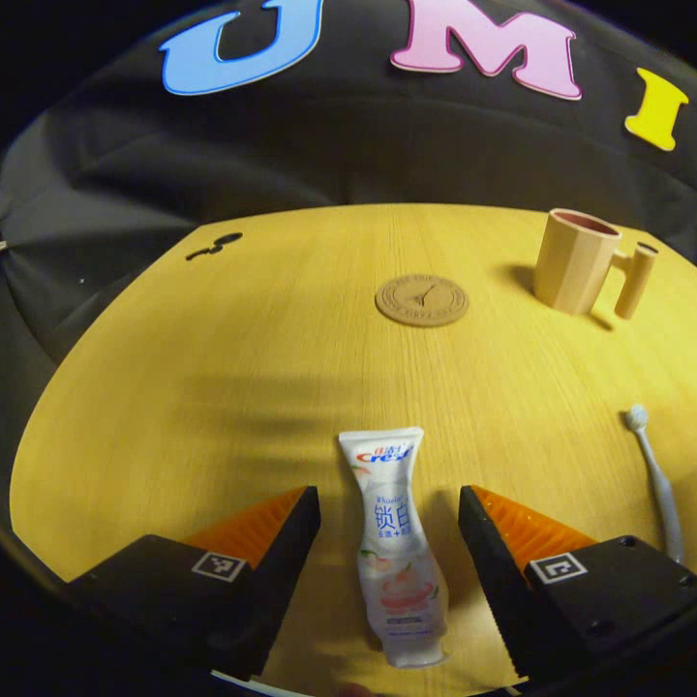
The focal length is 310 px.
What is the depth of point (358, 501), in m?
0.155
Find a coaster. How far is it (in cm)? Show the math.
Pixel: (422, 300)
Edges: (375, 300), (469, 300)
Apparent size = 469 - 375 = 94 px
Physical size ≈ 9.4 cm
Depth = focal length * physical size / apparent size = 310 * 9.4 / 94 = 31.0 cm
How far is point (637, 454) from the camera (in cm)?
16.1
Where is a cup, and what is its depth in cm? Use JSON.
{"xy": [578, 262], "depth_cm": 23.8}
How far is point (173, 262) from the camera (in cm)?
41.4
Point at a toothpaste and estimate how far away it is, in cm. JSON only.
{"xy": [395, 547], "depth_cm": 11.5}
